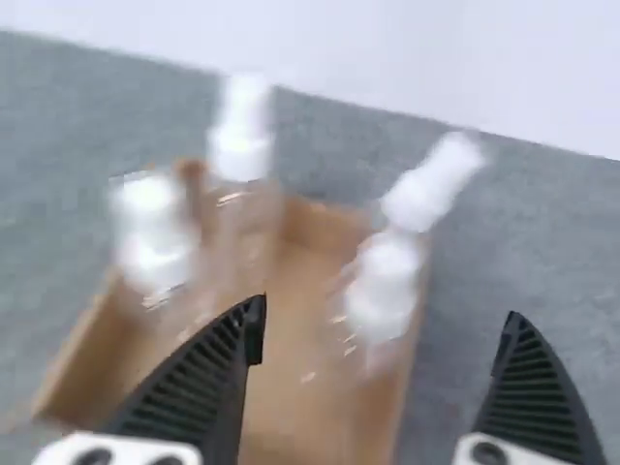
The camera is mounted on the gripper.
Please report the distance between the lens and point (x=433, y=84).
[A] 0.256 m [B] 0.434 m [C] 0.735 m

[B]

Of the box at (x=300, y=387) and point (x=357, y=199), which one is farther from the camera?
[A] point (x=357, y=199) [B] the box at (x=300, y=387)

[A]

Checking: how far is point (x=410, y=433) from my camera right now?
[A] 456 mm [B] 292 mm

[B]

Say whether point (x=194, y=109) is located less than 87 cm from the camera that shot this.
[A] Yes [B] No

[A]

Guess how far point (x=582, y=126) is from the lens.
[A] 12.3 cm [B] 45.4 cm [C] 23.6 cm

[B]

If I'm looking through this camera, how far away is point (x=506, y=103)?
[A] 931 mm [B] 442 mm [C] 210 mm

[B]

